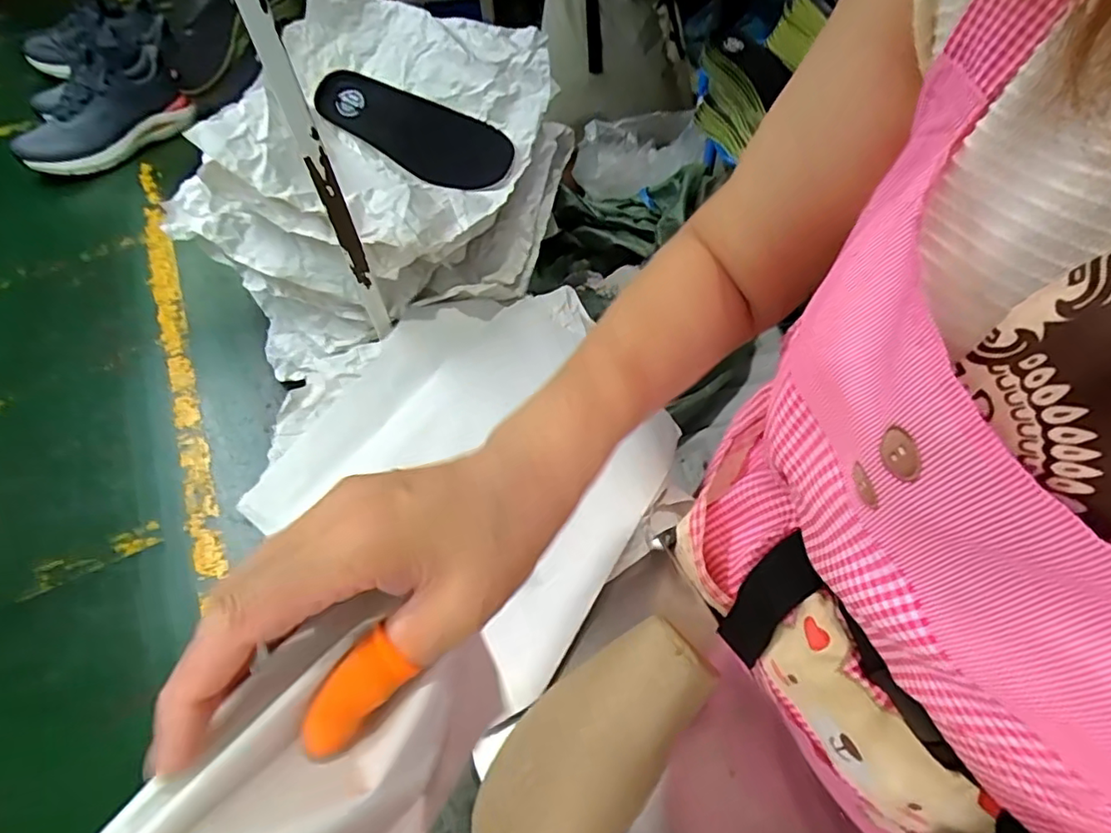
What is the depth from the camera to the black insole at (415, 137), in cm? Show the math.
Edges: (314, 96), (507, 173)
Actual size across the line of sight ≈ 27.2 cm
Apparent size = sqrt((507 - 314)^2 + (173 - 96)^2) = 208 px
Focal length ≈ 580 px
Depth = focal length * actual size / apparent size = 580 * 27.2 / 208 = 75.8 cm
